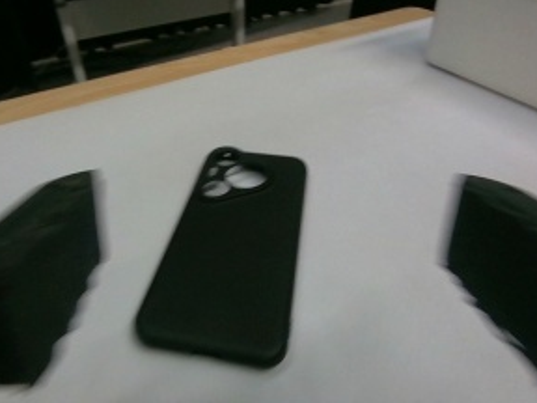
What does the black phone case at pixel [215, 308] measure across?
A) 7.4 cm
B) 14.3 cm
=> A)
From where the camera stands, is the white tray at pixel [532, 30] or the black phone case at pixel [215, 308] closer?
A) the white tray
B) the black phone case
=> B)
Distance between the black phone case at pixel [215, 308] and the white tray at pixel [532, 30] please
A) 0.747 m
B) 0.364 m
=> B)
